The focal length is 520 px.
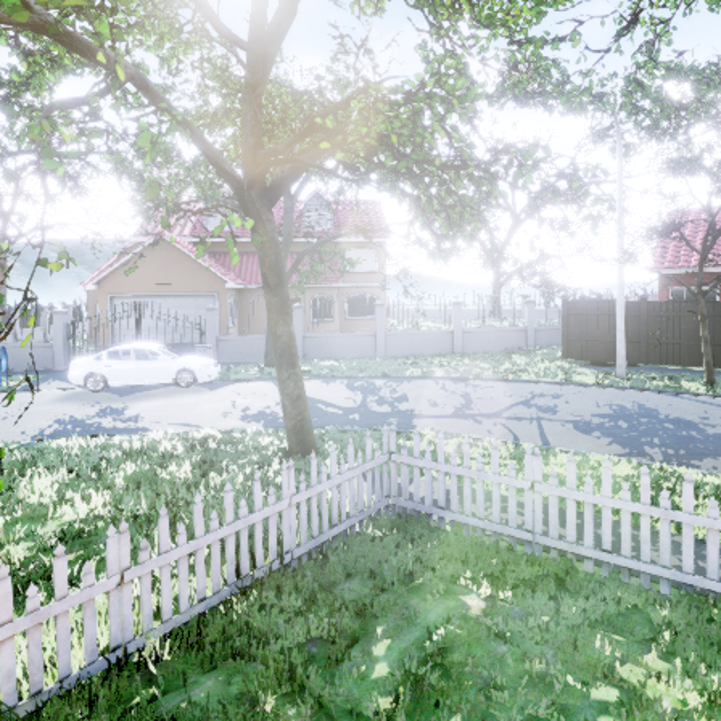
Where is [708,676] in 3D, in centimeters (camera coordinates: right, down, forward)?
(256, 230, 377)

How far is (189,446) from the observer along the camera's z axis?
33.9ft

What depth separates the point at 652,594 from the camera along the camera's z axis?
4.84 meters

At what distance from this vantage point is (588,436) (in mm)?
10564

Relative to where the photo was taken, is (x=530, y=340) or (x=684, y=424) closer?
(x=684, y=424)

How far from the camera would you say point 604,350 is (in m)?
19.4

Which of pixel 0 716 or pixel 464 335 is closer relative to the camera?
pixel 0 716

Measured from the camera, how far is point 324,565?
567 cm

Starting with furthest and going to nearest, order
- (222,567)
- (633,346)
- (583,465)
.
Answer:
(633,346) → (583,465) → (222,567)

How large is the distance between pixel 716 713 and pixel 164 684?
387 centimetres

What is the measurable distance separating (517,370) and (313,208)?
63.7ft

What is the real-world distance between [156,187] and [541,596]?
4.94 meters

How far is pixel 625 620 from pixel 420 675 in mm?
1997

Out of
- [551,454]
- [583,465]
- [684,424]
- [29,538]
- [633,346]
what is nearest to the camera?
[29,538]

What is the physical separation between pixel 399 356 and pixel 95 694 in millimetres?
20487

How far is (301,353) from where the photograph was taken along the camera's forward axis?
77.2 ft

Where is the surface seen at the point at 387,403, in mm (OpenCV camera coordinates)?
(805, 1132, 14542)

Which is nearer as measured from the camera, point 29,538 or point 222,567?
point 222,567

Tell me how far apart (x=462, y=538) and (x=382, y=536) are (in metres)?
0.96

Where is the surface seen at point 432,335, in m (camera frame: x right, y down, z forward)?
(3.46, -1.24, 24.03)

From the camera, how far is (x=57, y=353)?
22635 millimetres

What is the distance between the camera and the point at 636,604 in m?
4.85

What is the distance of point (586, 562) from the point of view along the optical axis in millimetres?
5474
